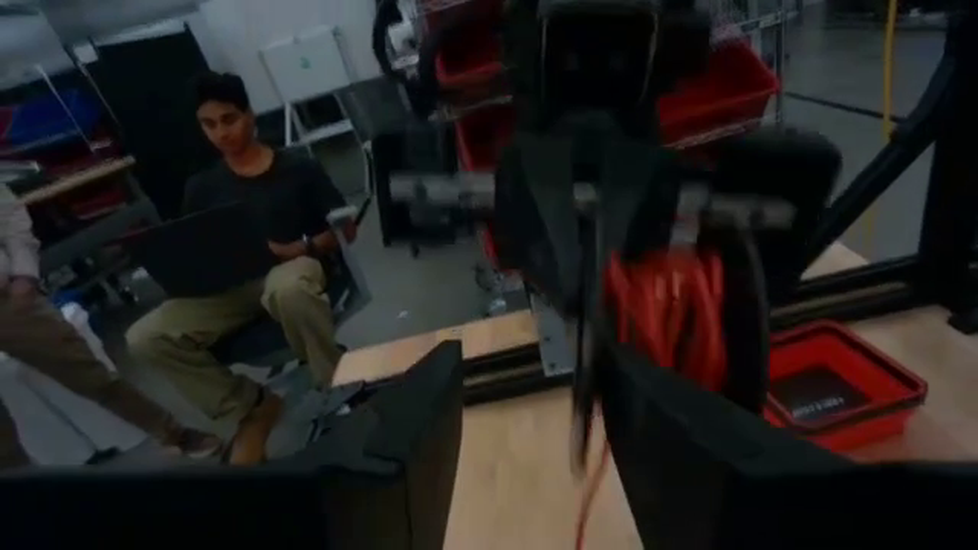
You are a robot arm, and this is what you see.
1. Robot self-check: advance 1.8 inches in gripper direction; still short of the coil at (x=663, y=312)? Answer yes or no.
no
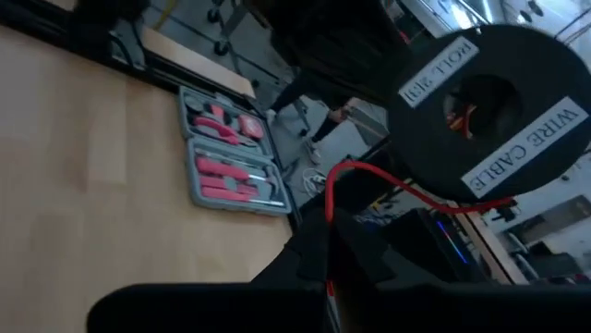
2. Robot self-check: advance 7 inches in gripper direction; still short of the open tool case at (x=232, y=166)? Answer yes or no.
yes
